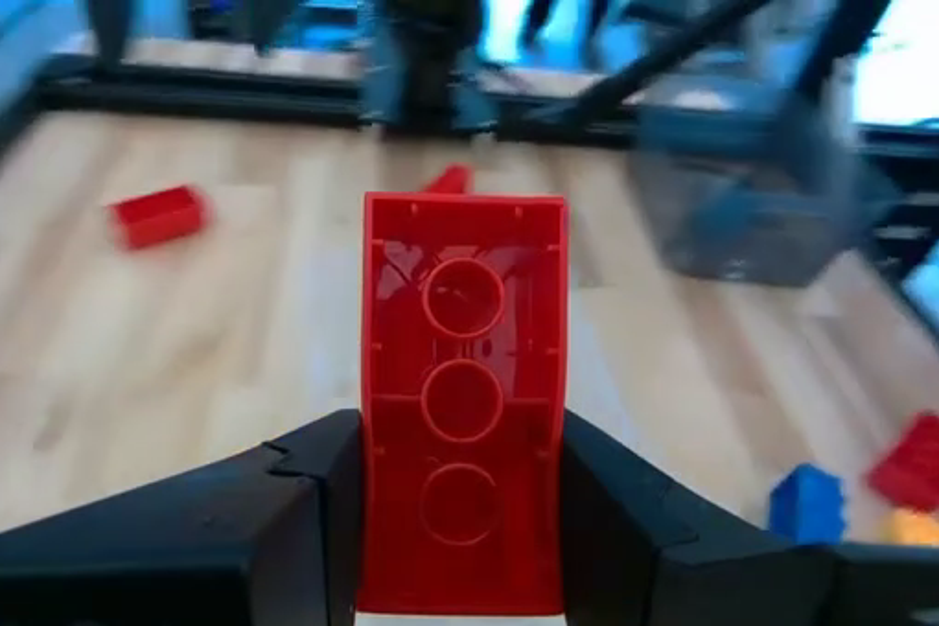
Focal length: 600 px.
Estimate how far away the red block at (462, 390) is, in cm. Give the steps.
Physical size ≈ 6.6 cm
Endpoints: (458, 614), (466, 196)
Size in the image = √((466 - 458)² + (614 - 196)²) = 418 px
Depth = focal length · physical size / size in the image = 600 · 6.6 / 418 = 9.5 cm
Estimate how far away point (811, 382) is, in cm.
39.5
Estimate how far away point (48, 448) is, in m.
0.314
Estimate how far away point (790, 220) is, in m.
0.417
